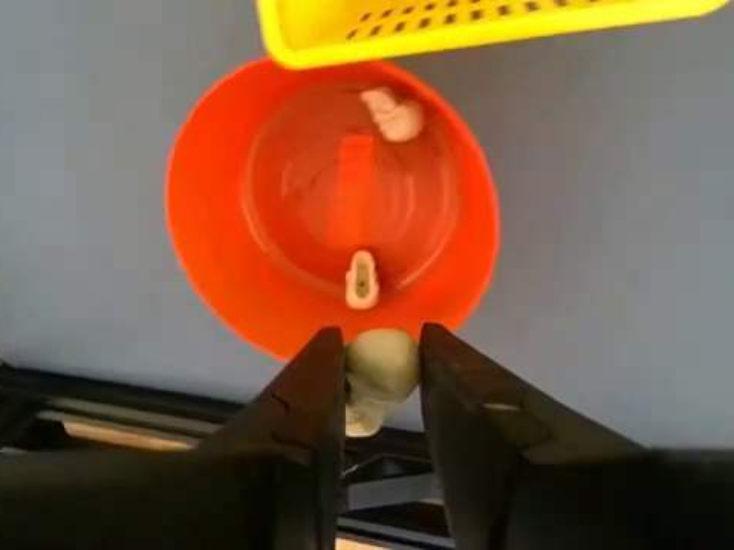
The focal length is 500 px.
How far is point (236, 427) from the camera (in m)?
0.07
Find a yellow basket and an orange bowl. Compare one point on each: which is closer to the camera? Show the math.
Yellow basket: pixel (318, 31), depth ≈ 14.9 cm
Orange bowl: pixel (260, 222), depth ≈ 21.9 cm
Compare the depths: 14.9 < 21.9
Closer to the camera: yellow basket
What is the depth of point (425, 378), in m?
0.10
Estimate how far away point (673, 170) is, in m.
0.17
